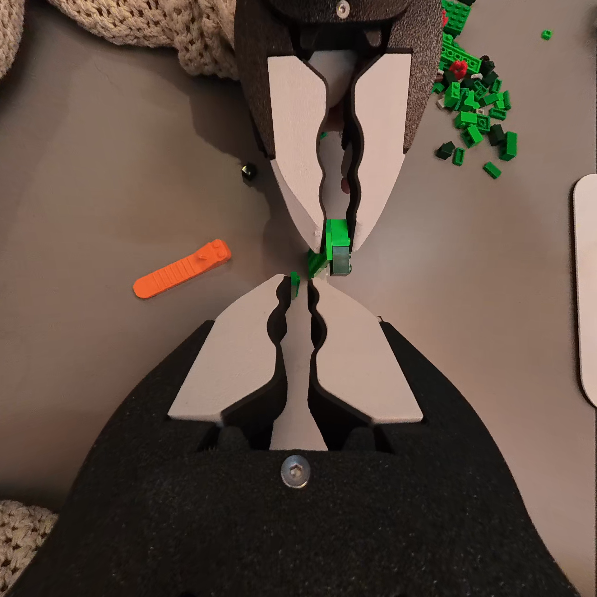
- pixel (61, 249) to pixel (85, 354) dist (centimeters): 7.9
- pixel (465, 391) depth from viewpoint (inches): 8.2
